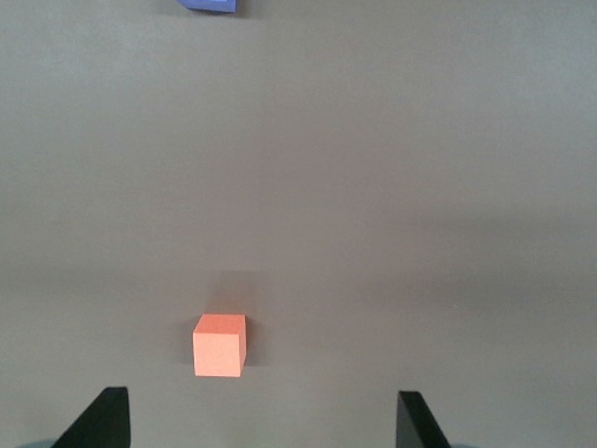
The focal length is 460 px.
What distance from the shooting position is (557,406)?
66.6 centimetres

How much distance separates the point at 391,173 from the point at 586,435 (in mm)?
508

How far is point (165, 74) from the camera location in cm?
55.7

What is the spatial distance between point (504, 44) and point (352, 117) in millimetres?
197

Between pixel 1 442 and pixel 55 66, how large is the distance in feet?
1.911

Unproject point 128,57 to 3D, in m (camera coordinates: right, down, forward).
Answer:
(-0.205, -0.202, 0.553)

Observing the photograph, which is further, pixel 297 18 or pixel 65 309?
pixel 65 309

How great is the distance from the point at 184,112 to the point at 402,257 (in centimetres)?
33.9

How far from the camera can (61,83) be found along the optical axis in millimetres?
562

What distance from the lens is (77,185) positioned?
596 millimetres

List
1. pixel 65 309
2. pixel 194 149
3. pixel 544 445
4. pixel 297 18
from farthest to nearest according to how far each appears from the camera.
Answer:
pixel 544 445 → pixel 65 309 → pixel 194 149 → pixel 297 18

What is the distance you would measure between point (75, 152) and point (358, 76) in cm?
37.1

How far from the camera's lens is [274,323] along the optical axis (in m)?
0.642

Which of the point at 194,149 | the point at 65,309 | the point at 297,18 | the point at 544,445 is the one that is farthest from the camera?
the point at 544,445

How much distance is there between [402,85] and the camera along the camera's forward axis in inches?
21.86

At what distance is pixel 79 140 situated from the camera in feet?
1.904

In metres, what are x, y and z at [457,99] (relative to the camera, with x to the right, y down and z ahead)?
(0.194, -0.152, 0.558)

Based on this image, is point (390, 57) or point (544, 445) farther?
point (544, 445)

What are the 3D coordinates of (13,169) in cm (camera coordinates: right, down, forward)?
(-37.3, -7.2, 59.2)

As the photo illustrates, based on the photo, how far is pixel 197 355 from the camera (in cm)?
59.0

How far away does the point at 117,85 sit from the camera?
561 millimetres

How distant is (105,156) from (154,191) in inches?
2.99

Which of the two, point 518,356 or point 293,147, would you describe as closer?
point 293,147
